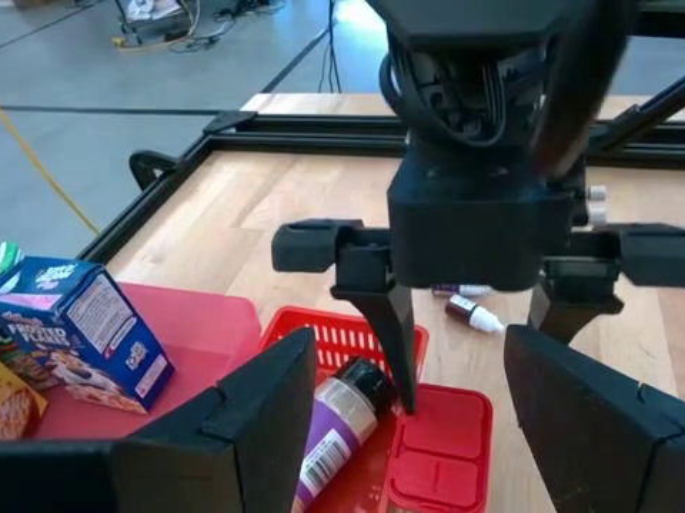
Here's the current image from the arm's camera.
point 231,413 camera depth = 6.6 cm
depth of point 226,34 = 388.9 cm
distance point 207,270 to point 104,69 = 392.9 cm
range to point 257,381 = 7.8 cm
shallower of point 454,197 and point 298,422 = Point 298,422
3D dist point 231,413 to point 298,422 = 2.6 cm
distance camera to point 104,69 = 368.9 cm
